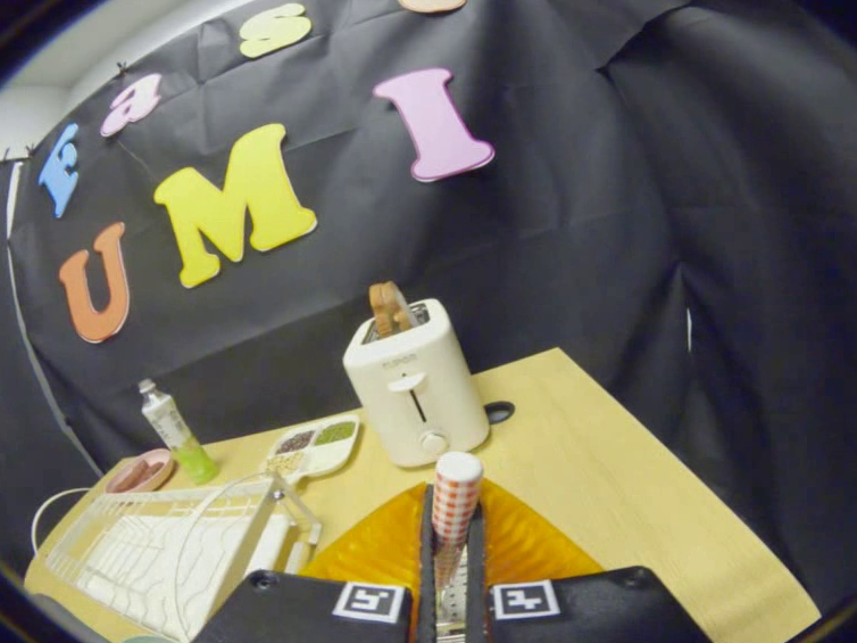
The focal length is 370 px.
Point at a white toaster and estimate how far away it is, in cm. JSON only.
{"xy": [405, 368], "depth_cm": 36.5}
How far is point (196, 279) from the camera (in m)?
0.621
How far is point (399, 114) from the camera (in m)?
0.594
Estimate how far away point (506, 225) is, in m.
0.677
